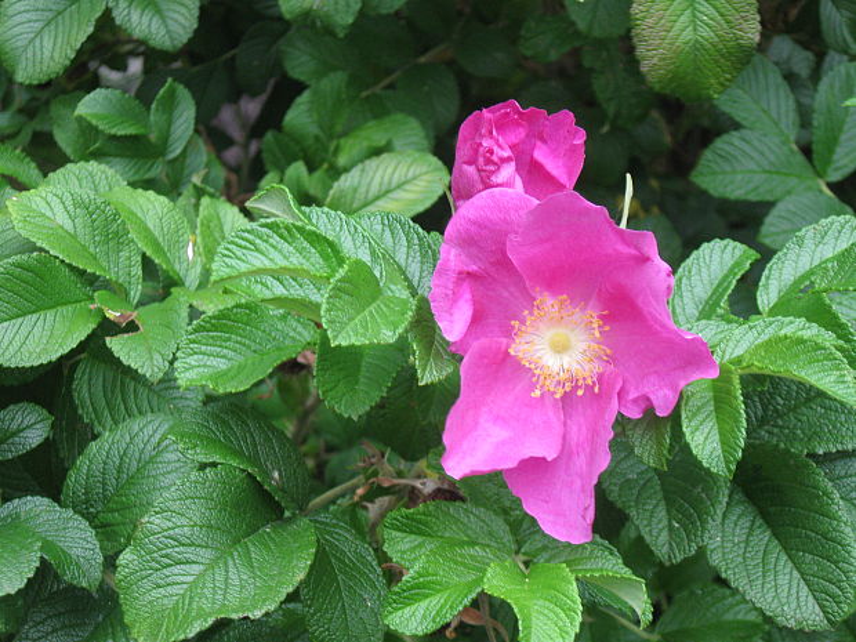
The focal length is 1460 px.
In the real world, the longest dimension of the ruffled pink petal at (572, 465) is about 4.1 centimetres.
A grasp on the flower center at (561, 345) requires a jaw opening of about 2.4 centimetres.
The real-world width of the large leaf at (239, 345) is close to 2.0 centimetres.
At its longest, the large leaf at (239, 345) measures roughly 3.5 centimetres.
